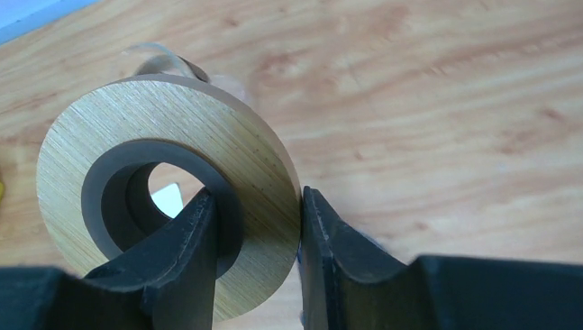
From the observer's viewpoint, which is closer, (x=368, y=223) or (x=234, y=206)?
(x=234, y=206)

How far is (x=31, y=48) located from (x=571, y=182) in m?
0.611

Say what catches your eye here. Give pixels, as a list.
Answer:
- wooden ring (150,112)

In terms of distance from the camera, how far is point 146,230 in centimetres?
15.8

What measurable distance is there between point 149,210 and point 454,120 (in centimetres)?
29.0

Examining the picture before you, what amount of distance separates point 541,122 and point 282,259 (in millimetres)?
302

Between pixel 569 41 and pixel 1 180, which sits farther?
pixel 1 180

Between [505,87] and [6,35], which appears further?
[6,35]

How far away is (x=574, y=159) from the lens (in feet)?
1.099

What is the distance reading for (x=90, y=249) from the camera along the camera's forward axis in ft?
0.464

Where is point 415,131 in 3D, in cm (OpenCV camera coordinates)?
(11.3, -3.1, 36.4)

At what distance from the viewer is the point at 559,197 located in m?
0.338

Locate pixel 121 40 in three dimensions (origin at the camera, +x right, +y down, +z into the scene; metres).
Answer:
(-0.204, -0.150, 0.441)

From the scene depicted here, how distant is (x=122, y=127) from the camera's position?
0.401 ft

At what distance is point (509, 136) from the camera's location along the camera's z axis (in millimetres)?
346

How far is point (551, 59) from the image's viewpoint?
1.113 ft

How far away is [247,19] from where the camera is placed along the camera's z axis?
0.403m

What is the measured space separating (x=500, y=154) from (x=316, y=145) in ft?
0.525
